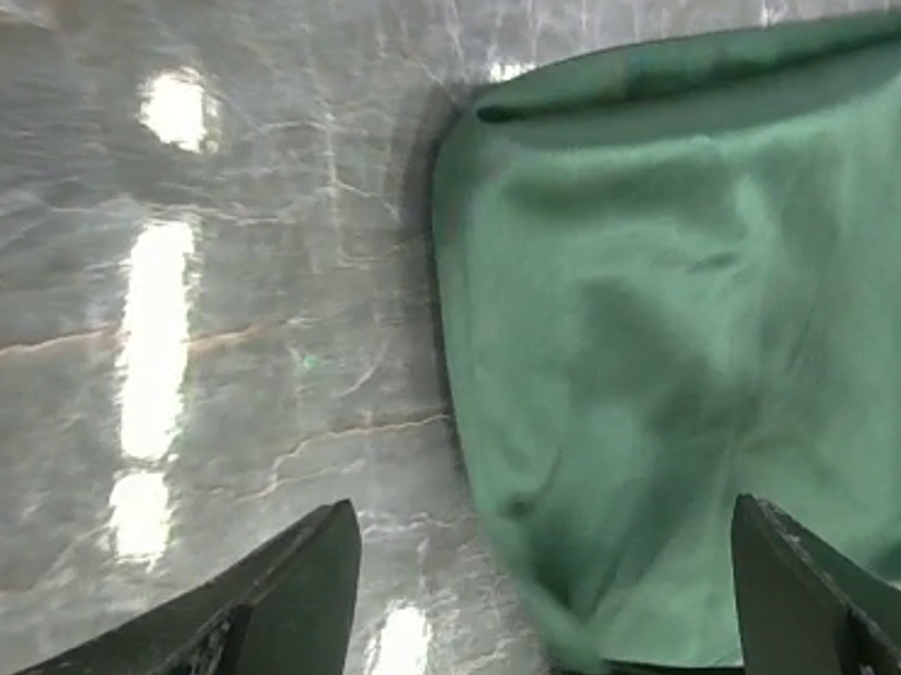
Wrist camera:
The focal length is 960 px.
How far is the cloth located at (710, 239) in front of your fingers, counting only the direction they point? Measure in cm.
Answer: I'd say 13.1 cm.
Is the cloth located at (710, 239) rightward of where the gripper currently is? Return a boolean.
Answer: True
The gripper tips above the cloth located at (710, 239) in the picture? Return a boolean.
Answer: False.
